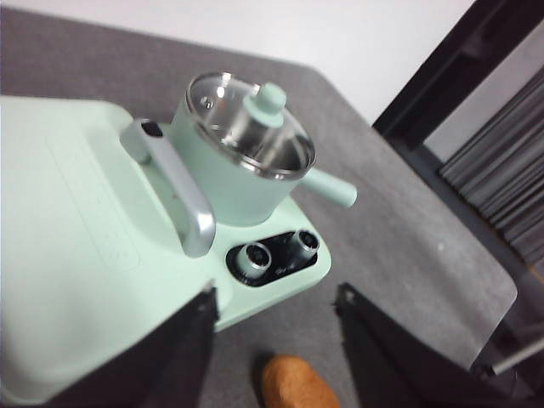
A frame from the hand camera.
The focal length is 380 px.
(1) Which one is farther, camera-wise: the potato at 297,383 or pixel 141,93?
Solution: Looking at the potato at 297,383 and pixel 141,93, the one further back is pixel 141,93.
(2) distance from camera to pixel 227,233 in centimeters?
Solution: The z-distance from the camera to pixel 227,233 is 41.3 centimeters.
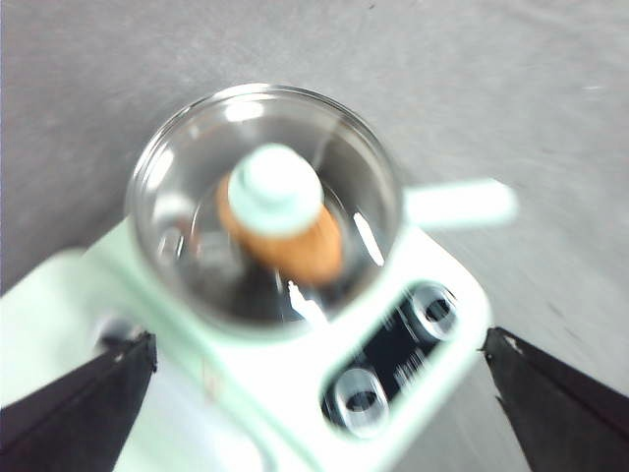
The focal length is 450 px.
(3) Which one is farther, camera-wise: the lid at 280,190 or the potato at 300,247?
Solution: Looking at the lid at 280,190 and the potato at 300,247, the one further back is the potato.
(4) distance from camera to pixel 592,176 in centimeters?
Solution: The z-distance from the camera to pixel 592,176 is 46.0 centimeters.
